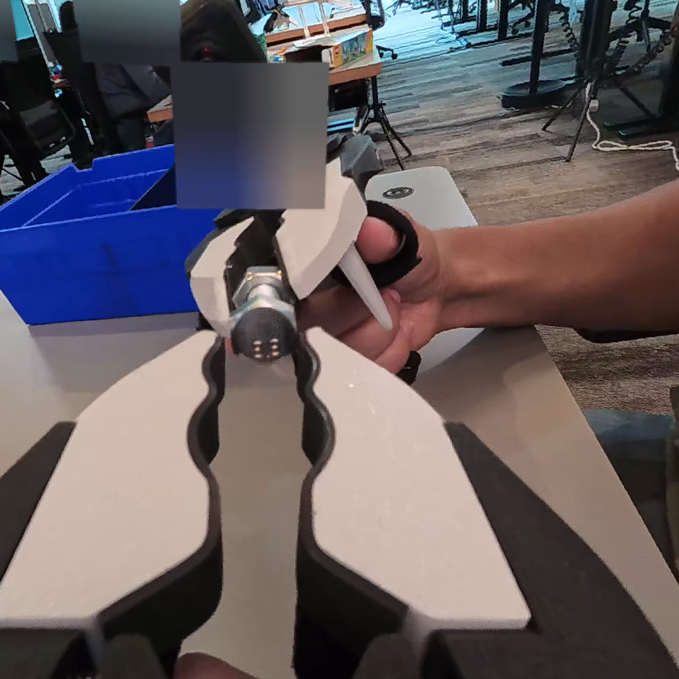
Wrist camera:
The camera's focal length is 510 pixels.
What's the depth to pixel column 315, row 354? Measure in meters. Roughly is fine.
Roughly 0.12 metres from the viewpoint.
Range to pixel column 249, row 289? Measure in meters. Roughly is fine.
The camera is 0.15 metres from pixel column 249, row 289.
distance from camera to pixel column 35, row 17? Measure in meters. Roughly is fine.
It's 2.58 metres away.
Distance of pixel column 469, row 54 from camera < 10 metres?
yes
